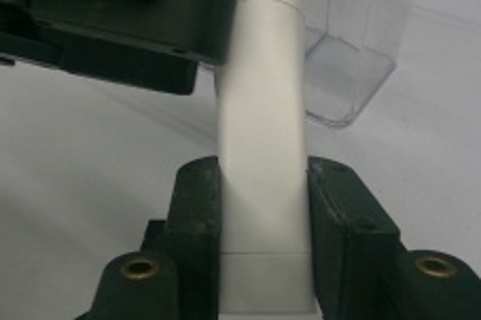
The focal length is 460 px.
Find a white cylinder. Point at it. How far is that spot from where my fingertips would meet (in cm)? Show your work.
Where the fingertips would meet: pixel (258, 196), depth ≈ 11.2 cm
White cylinder: pixel (268, 274), depth ≈ 8.3 cm
Forward = object depth − fingertip depth = 8.3 − 11.2 = -2.9 cm
Right of the fingertips ≈ -0.1 cm
Down from the fingertips ≈ 1.2 cm
Total distance = √(forward² + right² + down²) = √((-2.9)² + (-0.1)² + 1.2²) = 3.1 cm
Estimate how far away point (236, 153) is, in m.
0.085
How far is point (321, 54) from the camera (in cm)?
18.6
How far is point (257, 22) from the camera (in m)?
0.090
